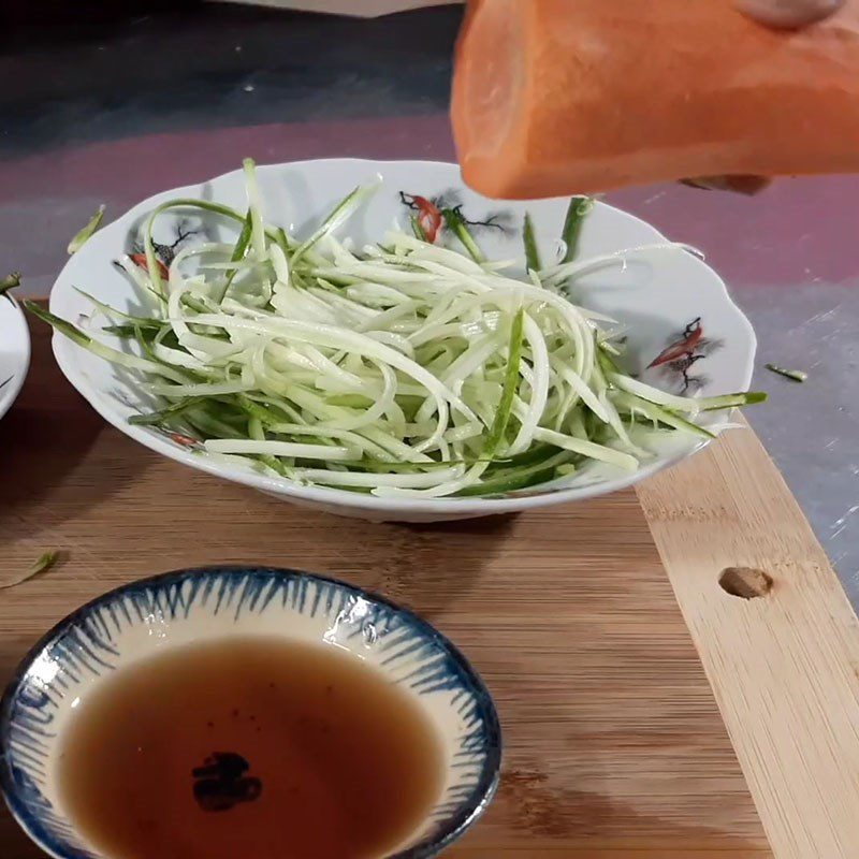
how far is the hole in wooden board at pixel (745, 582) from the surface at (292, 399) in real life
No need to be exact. 13 cm
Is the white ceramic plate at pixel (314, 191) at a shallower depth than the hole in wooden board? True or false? False
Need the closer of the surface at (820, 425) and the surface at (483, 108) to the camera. The surface at (483, 108)
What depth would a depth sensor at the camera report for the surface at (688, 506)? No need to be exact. 43 cm
